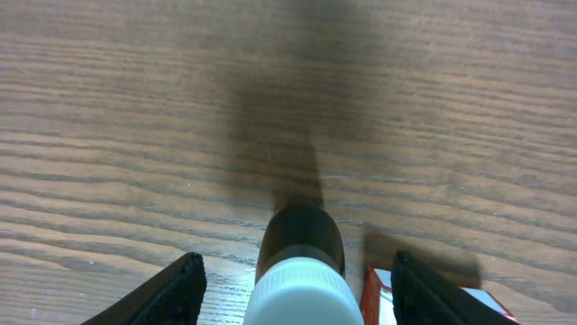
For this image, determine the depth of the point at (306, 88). 0.182 meters.
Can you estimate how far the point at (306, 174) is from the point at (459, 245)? 0.103 meters.
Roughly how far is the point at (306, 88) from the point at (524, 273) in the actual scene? 0.175 meters.
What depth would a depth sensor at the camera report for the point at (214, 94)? 0.183 meters.
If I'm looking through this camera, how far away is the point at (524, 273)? 0.177 meters.
